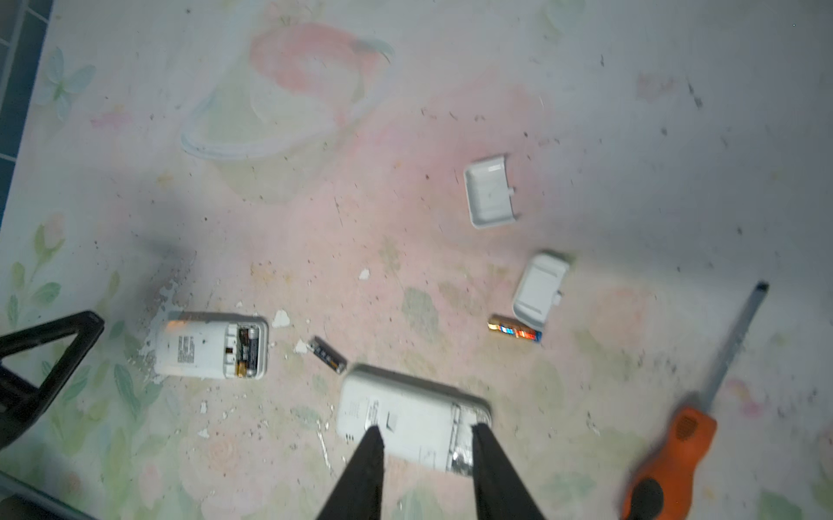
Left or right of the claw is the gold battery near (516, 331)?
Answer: My answer: right.
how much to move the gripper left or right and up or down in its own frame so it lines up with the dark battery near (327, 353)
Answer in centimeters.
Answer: Go 8.9cm left and 10.4cm down.
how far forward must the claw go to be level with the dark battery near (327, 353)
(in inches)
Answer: 6.2in more.
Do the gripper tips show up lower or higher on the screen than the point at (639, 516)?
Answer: The gripper tips are higher in the image.
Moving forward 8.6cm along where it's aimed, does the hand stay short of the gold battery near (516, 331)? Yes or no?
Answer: Yes.
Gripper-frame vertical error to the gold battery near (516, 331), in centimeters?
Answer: Move 6.3cm down.
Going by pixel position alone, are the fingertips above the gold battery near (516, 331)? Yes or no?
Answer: No.
